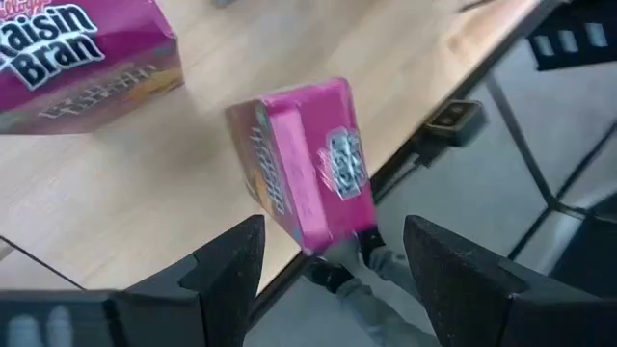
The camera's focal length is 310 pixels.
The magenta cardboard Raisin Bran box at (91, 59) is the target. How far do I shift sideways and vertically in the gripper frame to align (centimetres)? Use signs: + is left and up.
[8.3, 5.7]
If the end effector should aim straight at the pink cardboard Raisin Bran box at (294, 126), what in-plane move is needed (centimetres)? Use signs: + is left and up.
[1.7, 3.0]
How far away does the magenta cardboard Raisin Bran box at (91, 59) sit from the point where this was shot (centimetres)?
10.2
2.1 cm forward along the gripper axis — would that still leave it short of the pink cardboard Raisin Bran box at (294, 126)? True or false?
true
